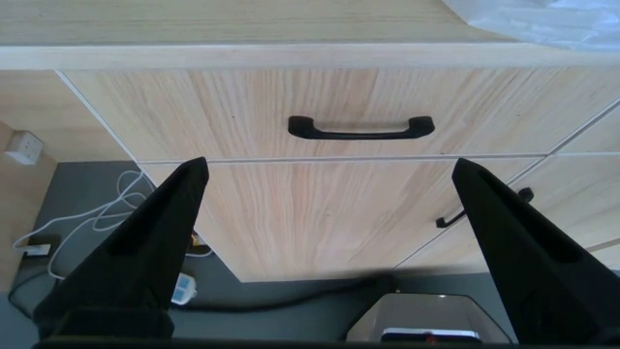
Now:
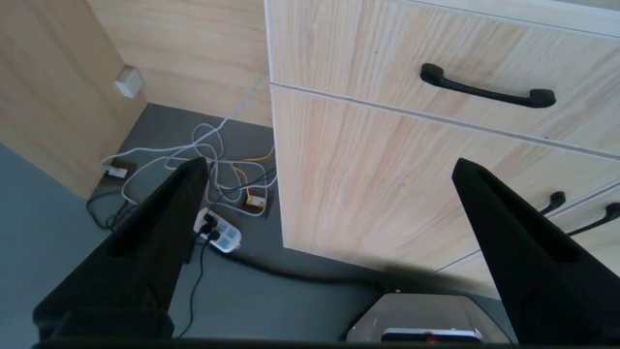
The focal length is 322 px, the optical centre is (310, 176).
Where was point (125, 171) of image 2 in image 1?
[48, 246]
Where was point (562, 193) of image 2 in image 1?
hidden
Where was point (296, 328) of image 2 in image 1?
out of view
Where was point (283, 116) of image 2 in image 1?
hidden
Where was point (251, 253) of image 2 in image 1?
[210, 298]
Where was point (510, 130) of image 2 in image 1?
[405, 154]
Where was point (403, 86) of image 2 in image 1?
[279, 140]
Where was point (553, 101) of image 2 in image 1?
[432, 126]
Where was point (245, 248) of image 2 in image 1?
[203, 294]
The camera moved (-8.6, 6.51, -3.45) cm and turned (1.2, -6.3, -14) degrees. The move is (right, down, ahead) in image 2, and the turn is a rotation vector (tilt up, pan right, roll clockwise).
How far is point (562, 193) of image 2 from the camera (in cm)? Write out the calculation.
In image 1: hidden, so can't triangulate
Estimated depth: about 43.4 cm
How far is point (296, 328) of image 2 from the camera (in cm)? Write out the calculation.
In image 1: out of view, so can't triangulate
Estimated depth: about 91.0 cm
